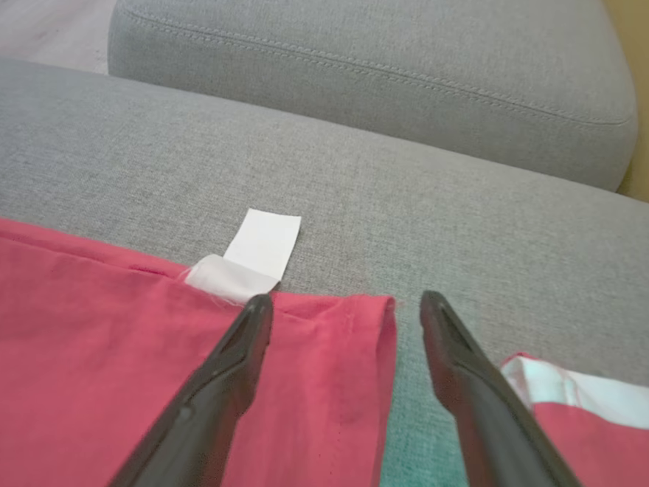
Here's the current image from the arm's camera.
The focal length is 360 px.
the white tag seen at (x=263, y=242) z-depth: 6 inches
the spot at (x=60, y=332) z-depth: 5 inches
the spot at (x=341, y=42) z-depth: 13 inches
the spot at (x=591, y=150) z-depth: 13 inches
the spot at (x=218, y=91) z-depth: 14 inches
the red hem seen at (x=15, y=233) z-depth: 5 inches
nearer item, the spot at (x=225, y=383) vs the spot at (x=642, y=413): the spot at (x=225, y=383)
